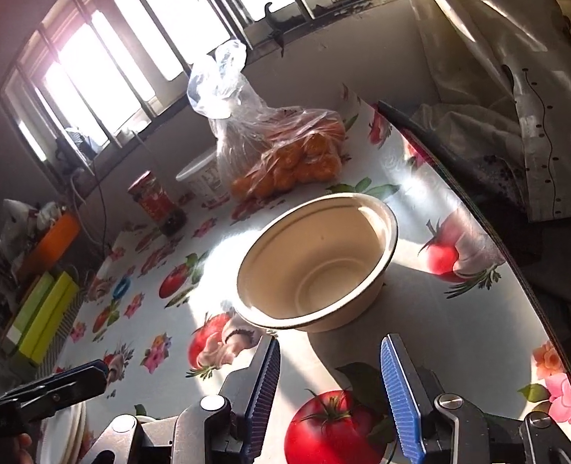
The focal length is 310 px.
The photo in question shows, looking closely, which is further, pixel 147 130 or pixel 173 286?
pixel 147 130

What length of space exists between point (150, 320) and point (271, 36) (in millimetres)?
575

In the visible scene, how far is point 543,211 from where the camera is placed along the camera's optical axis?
325mm

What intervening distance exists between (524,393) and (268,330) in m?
0.202

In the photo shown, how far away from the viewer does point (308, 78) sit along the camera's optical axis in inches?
23.00

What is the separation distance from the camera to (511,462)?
0.045m

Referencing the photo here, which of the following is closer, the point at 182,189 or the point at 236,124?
the point at 236,124

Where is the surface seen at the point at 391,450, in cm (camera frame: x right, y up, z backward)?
(5.4, -11.7, -12.7)

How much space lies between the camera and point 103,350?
424mm

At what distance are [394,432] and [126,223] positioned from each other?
88.3 centimetres

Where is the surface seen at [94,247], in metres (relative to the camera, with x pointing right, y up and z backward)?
(-0.618, -0.034, -0.850)

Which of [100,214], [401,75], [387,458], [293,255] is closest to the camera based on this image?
[387,458]

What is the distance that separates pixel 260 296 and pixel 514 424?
200 mm

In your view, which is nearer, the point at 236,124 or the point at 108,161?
the point at 236,124

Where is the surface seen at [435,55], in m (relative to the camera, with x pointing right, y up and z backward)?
(0.277, 0.358, -0.480)

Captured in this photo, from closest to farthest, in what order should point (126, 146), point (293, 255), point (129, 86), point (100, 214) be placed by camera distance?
point (293, 255), point (129, 86), point (126, 146), point (100, 214)

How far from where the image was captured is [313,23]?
0.525 m

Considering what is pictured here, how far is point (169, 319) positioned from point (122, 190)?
0.555 metres

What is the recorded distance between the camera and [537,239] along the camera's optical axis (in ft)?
1.238

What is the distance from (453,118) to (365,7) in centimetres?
29.3

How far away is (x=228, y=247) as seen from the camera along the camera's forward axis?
420 mm

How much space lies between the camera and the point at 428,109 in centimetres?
55.7

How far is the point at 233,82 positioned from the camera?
33.9 cm
